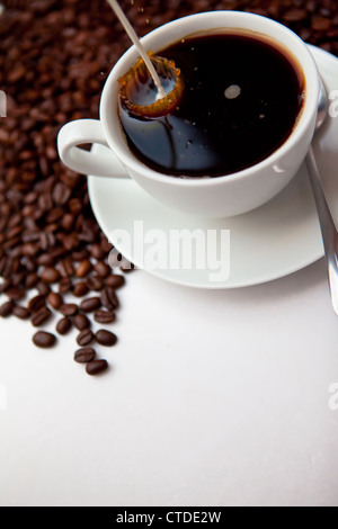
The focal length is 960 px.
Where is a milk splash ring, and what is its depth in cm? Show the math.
Pixel: (149, 87)
Edges: (121, 101), (180, 75)
Size in the image = √((180 - 121)² + (101 - 75)²) = 64 px
Physical size ≈ 2.8 cm
Depth = focal length × physical size / size in the image = 960 × 2.8 / 64 = 42.0 cm
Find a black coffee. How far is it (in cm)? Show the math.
Pixel: (219, 108)
Edges: (135, 155), (293, 65)
Size in the image = √((293 - 135)² + (155 - 65)²) = 182 px
Physical size ≈ 7.8 cm
Depth = focal length × physical size / size in the image = 960 × 7.8 / 182 = 41.1 cm
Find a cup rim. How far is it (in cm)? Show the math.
Pixel: (238, 175)
Edges: (105, 129), (319, 75)
Size in the image = √((319 - 105)² + (129 - 75)²) = 221 px
Physical size ≈ 9.1 cm
Depth = focal length × physical size / size in the image = 960 × 9.1 / 221 = 39.5 cm
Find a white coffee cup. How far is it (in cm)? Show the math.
Pixel: (197, 189)
Edges: (67, 164), (319, 90)
Size in the image = √((319 - 67)² + (164 - 90)²) = 263 px
Physical size ≈ 11.1 cm
Depth = focal length × physical size / size in the image = 960 × 11.1 / 263 = 40.5 cm
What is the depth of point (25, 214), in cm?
49.2
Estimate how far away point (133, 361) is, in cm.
45.2
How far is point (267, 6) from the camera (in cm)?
50.9
